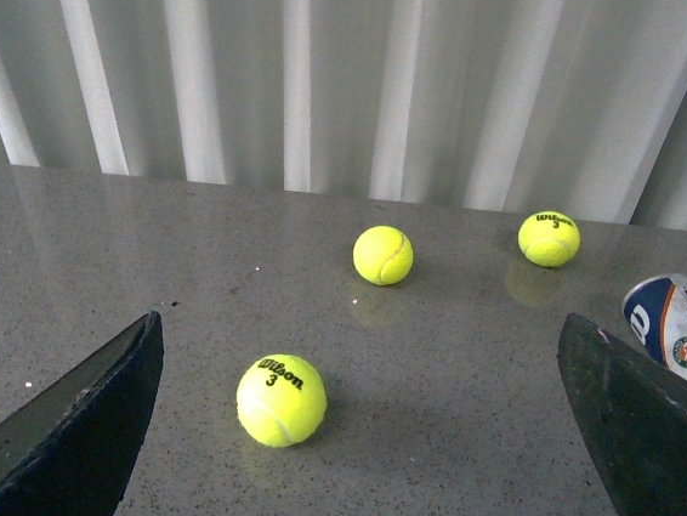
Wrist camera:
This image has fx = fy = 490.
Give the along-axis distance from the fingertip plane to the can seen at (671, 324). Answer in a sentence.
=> Looking down the gripper's axis, the fingertips are behind the can seen at (671, 324) by 9.3 in.
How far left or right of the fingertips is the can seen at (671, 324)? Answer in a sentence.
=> The arm's lateral step to align the jaws with the can seen at (671, 324) is 11.7 in to the right.
